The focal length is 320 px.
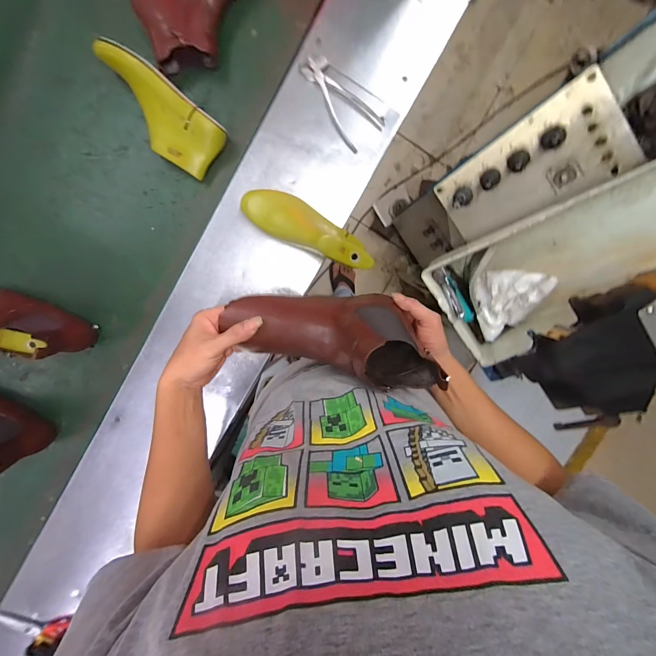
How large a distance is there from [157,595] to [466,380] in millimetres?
413

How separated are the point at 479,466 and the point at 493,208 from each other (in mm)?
724

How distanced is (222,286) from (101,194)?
326 millimetres

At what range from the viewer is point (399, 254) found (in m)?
1.49

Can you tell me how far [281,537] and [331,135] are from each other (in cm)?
68.7

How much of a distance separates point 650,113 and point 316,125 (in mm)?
762

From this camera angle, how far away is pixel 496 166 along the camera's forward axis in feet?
2.41

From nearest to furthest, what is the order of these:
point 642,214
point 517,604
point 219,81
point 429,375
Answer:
point 517,604 < point 429,375 < point 642,214 < point 219,81

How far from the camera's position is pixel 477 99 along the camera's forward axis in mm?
1589

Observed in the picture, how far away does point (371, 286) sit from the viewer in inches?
59.86

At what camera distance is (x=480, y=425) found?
436 millimetres

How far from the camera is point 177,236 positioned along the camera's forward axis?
2.206 ft

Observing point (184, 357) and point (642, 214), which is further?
point (642, 214)

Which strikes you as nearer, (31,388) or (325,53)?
(325,53)

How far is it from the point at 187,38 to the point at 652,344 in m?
0.94

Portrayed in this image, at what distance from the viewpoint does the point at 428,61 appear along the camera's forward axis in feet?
2.17

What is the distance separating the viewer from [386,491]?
0.26 m

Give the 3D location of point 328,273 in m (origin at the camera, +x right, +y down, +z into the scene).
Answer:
(0.004, -0.251, 1.453)

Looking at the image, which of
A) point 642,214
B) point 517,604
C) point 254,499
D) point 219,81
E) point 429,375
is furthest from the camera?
point 219,81

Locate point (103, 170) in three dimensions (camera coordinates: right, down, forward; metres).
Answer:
(-0.467, -0.328, 0.662)

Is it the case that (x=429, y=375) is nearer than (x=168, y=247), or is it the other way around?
(x=429, y=375)

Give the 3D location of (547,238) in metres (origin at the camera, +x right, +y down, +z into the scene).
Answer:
(0.469, -0.192, 0.680)

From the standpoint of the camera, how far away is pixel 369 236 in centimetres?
147.6
